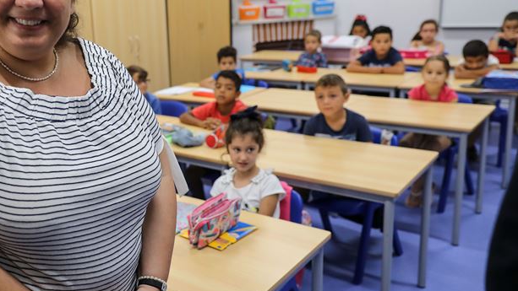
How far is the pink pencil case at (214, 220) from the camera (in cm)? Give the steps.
Edges: (188, 237), (240, 200)
Physical size: about 21.8 cm
Apparent size = sqrt((240 - 188)^2 + (237 - 200)^2) = 64 px
Focal length: about 550 px
Depth = focal length * physical size / apparent size = 550 * 21.8 / 64 = 187.3 cm
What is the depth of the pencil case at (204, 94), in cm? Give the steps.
Edges: (192, 93), (214, 95)
Physical size: about 17.8 cm
Apparent size = sqrt((214 - 192)^2 + (95 - 93)^2) = 22 px
Depth = focal length * physical size / apparent size = 550 * 17.8 / 22 = 445.0 cm
